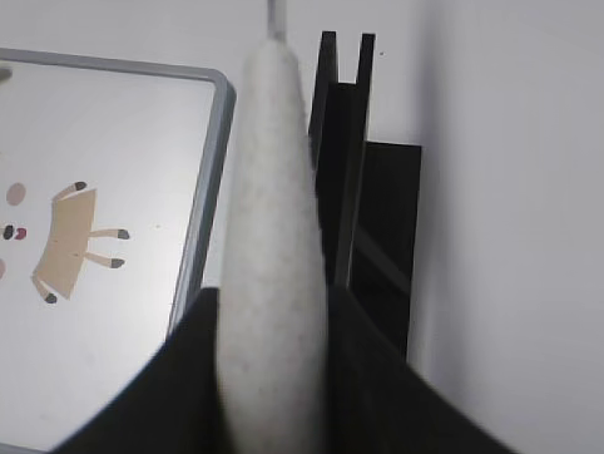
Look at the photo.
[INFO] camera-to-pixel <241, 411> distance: 3.3 inches
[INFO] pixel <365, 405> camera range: 3.1 inches
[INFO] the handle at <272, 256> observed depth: 3.7 inches
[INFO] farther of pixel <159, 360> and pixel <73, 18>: pixel <73, 18>
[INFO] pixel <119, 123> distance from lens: 13.5 inches
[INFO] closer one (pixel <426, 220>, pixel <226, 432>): pixel <226, 432>
